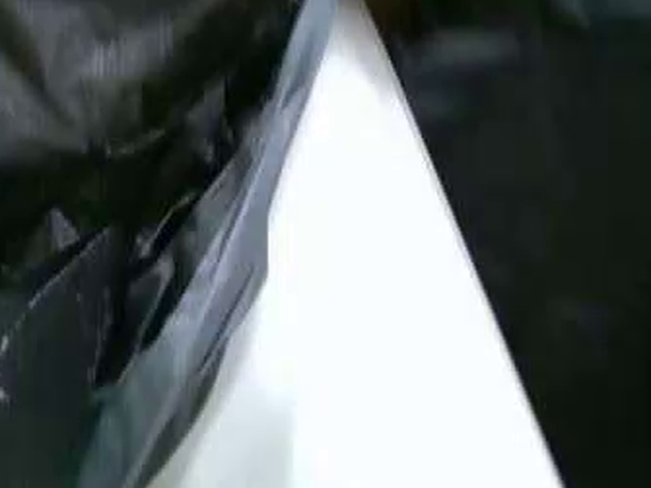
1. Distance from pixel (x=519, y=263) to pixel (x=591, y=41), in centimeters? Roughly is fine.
Approximately 10cm.
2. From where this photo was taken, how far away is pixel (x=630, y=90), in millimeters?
About 344mm from the camera.
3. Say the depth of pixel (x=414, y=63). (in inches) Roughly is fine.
14in from the camera.
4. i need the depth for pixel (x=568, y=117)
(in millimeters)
The depth is 354mm.
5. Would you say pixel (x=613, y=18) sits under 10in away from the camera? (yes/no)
no
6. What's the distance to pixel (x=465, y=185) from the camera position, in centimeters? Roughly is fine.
About 36cm from the camera.
